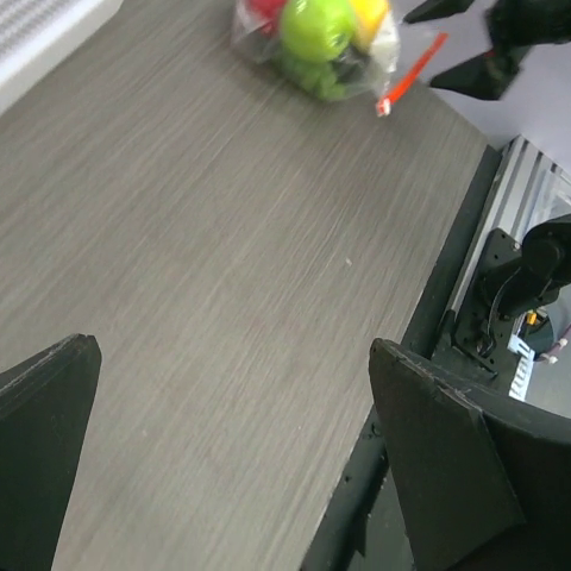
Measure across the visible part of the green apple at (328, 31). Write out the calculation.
Real size: about 8.4 cm
Edges: (280, 31), (357, 31)
Apparent size = 357 - 280 = 77 px
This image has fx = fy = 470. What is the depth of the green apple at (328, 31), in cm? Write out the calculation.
Distance from the camera = focal length * real size / apparent size = 470 * 8.4 / 77 = 51.3 cm
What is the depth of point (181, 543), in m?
0.370
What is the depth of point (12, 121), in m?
0.441
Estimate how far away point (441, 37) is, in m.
0.647
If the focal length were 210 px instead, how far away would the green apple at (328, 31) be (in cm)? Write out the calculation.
Distance from the camera = focal length * real size / apparent size = 210 * 8.4 / 77 = 22.9 cm
